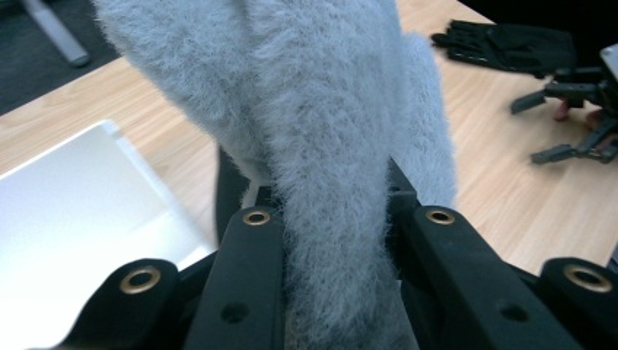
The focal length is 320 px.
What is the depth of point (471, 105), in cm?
44.1
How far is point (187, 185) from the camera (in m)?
0.346
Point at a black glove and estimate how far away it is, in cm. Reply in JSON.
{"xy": [513, 47], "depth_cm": 48.7}
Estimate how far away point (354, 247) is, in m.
0.081
